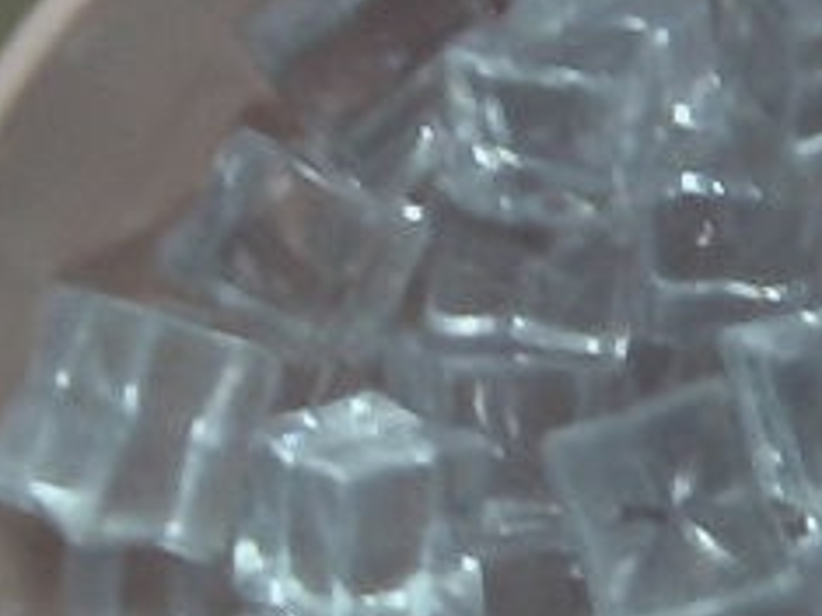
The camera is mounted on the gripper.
Tell me the width of the ice seen at x=120, y=439 in the real world. (Unit: centimetres) -> 2.7 centimetres
Report the depth value at the ice seen at x=120, y=439. (Unit: centimetres) -> 18.1 centimetres
